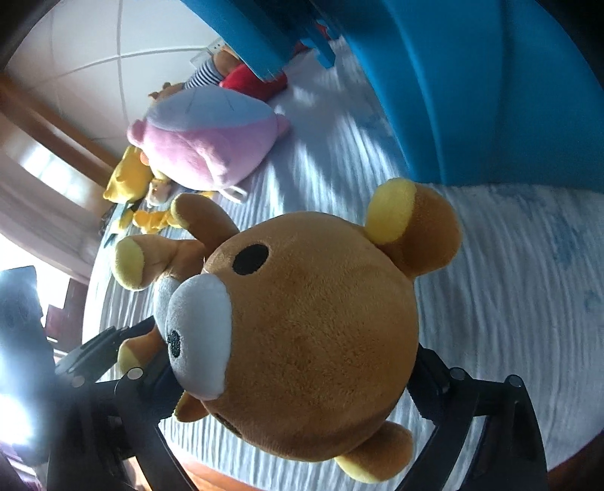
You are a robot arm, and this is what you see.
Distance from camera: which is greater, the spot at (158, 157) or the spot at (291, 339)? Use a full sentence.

Seen from the camera, of the spot at (158, 157) and the spot at (291, 339) the further one is the spot at (158, 157).

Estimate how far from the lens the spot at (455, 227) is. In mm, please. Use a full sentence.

The depth of the spot at (455, 227) is 70mm.

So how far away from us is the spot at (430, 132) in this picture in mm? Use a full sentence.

The depth of the spot at (430, 132) is 105mm.

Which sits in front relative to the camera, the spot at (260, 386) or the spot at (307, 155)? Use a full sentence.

Measured from the camera, the closer of the spot at (260, 386) and the spot at (307, 155) is the spot at (260, 386).

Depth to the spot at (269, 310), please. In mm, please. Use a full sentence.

The distance between the lens and the spot at (269, 310) is 70mm.

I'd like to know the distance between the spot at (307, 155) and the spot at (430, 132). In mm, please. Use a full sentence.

From the spot at (307, 155) to the spot at (430, 132) it is 153mm.

